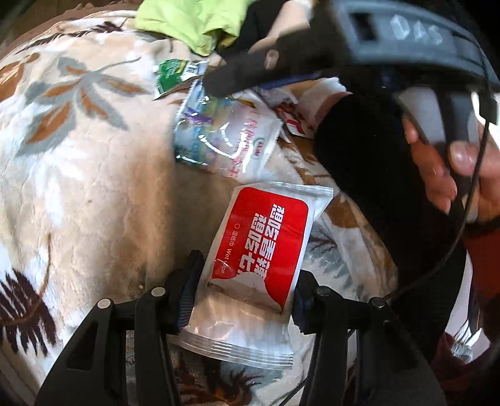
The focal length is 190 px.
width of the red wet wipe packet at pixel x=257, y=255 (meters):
0.038
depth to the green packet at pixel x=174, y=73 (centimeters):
13.7
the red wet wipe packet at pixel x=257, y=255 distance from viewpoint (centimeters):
8.7
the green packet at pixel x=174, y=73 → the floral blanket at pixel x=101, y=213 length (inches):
5.2
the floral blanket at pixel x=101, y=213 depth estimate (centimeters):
9.9
